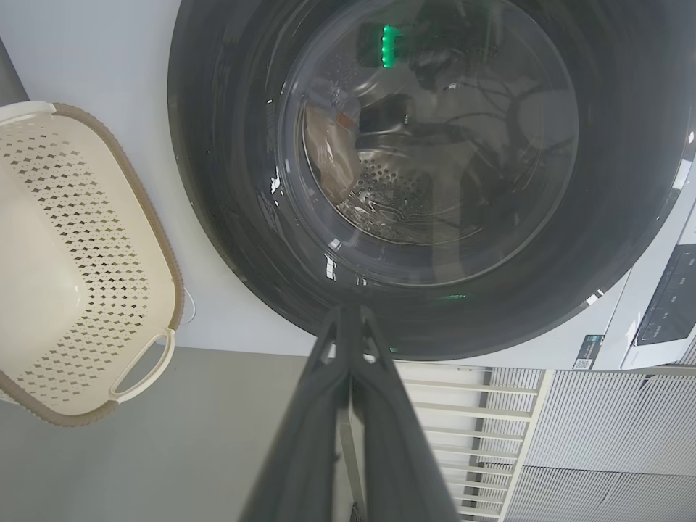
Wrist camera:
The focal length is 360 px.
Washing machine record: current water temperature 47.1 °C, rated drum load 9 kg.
- Quick one: depth of the surface at <11, 111>? Round it. Spell it out.
- twenty-eight centimetres
- How far does the camera sit from the spot at pixel <388, 196>? Round it. Spell it out.
- forty-one centimetres
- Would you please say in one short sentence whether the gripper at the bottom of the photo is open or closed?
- The gripper appears to be closed.
- Work out how far the surface at <500, 101> is from the camera's viewpoint. Round it. Spell it out.
- thirty-three centimetres
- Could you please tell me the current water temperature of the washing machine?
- 47.1 °C
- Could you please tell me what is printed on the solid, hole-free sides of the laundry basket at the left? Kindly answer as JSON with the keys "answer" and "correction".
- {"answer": null, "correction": "The basket's sides are not solid; they are covered in many small holes."}
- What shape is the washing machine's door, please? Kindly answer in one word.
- Round
